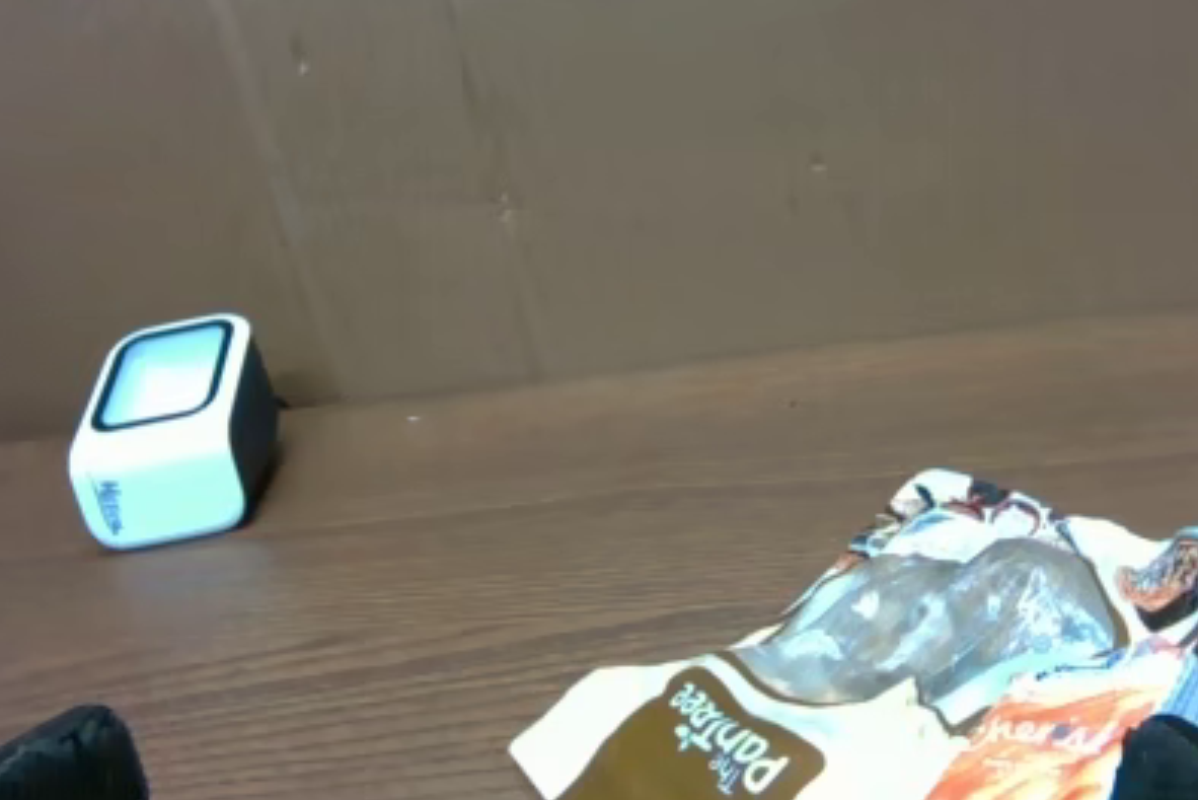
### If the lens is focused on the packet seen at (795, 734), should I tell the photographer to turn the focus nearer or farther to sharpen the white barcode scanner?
farther

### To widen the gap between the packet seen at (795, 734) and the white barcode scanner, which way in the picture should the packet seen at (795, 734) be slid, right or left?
right

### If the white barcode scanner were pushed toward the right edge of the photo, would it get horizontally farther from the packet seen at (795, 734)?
no

